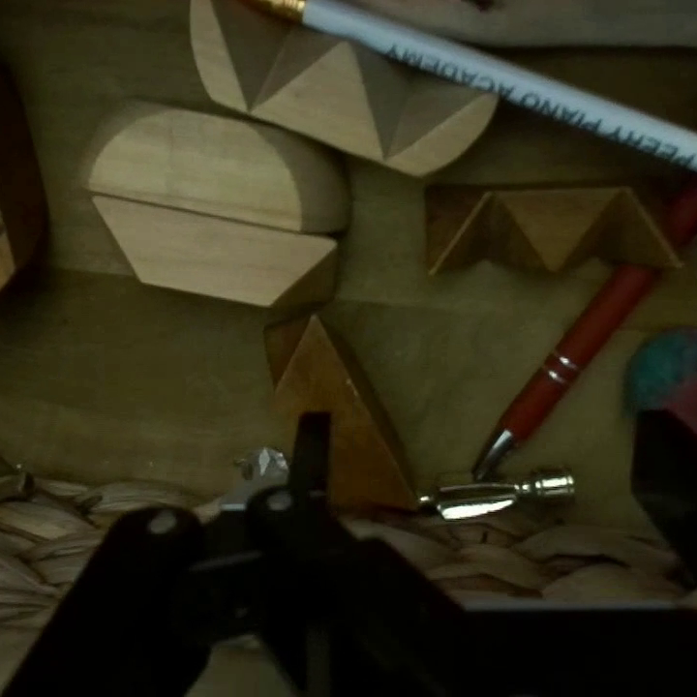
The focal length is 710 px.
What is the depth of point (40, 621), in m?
0.182
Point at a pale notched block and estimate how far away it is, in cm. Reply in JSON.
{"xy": [352, 97], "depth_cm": 16.8}
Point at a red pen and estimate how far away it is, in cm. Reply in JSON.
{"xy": [575, 358], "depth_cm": 19.9}
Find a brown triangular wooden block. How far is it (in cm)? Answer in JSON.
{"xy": [348, 416], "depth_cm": 19.7}
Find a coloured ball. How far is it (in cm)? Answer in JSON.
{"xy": [687, 382], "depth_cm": 18.7}
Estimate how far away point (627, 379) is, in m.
0.202
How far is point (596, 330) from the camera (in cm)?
19.6
